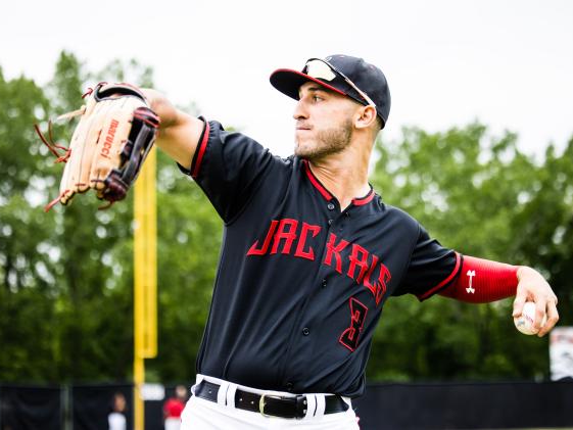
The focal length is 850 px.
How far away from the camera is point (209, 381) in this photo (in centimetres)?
322

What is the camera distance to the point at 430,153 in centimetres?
3960

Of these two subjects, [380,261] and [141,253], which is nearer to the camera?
[380,261]

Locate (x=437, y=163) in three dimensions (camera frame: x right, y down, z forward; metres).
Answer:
(7.02, -2.37, 39.35)

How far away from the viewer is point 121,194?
8.72 ft

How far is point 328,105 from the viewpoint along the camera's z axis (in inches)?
135

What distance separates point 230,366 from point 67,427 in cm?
1582

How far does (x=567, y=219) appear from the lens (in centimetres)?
3617

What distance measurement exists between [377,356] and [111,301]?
40.8ft

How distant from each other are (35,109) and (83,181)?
33.0 m

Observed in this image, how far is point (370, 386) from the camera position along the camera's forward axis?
15.9 metres

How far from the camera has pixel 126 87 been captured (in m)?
2.74

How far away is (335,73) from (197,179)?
748mm

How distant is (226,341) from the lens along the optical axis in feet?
10.5

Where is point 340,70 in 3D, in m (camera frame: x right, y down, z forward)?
(0.22, -0.59, 3.45)

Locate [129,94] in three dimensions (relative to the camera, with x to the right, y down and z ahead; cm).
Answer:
(-51, -39, 274)

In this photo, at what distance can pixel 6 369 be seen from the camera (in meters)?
33.5

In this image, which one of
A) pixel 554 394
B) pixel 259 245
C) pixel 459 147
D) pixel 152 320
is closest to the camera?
pixel 259 245

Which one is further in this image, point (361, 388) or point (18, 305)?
point (18, 305)

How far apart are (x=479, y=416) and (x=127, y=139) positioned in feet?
47.6

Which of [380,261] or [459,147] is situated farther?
[459,147]

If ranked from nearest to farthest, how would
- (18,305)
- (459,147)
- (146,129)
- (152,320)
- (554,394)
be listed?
(146,129), (554,394), (152,320), (18,305), (459,147)

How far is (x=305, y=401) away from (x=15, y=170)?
33190mm
